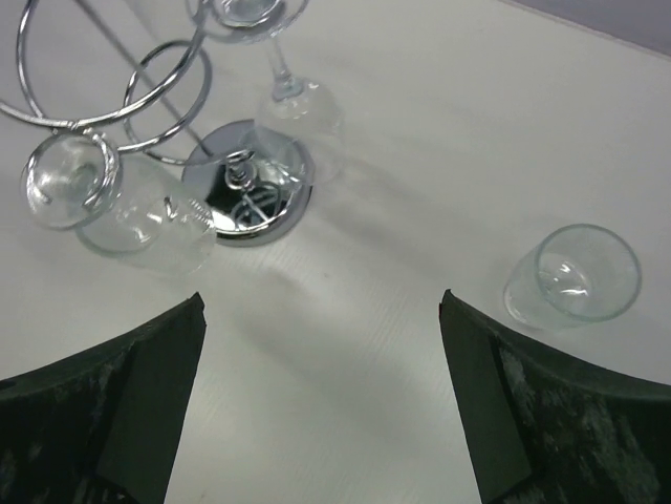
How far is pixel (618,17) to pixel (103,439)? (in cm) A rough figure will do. Approximately 57 centimetres.
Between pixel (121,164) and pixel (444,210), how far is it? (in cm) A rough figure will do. Just about 30 centimetres.
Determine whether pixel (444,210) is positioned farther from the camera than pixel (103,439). yes
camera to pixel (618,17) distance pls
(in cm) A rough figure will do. Approximately 43 centimetres.
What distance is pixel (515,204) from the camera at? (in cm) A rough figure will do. Roughly 41 centimetres from the viewpoint.
